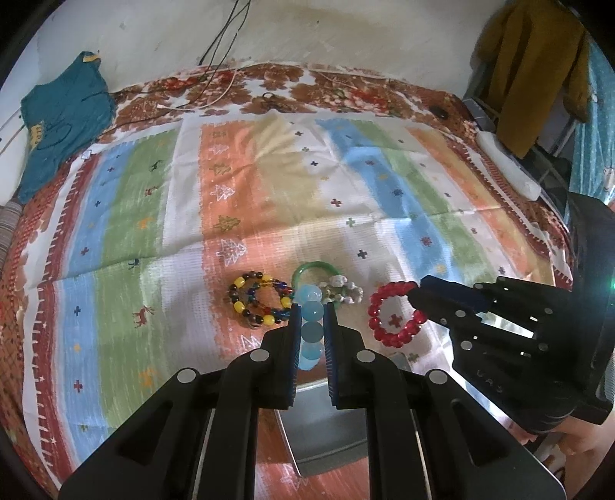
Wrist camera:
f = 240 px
[request] Give the depth of point (152, 381) relative to the camera.
[reply] 0.200 meters
[request] In the actual world, the shiny metal tin at (327, 430) is how far from the striped cloth at (238, 173)?
[reply] 0.435 meters
[request] Quick sanity check: the shiny metal tin at (327, 430) more than 0.1 meters out from the camera? Write 1 for yes and 0 for no.
[reply] 1
[request] the camera and the striped cloth at (238, 173) more than 0.19 meters apart? Write 1 for yes and 0 for no.
[reply] 1
[request] Straight-line distance, point (138, 276) to point (443, 385)?
[reply] 0.345 meters
[request] Tell me if point (323, 265) is nearer to the camera than 0.1 meters. Write 1 for yes and 0 for no.
[reply] 0
[request] Looking at this photo, would you say point (139, 143) is nearer to the camera than point (138, 276)? Write 1 for yes and 0 for no.
[reply] 0
[request] Could you check which is nearer to the camera, point (166, 152) or point (443, 385)?
[reply] point (443, 385)
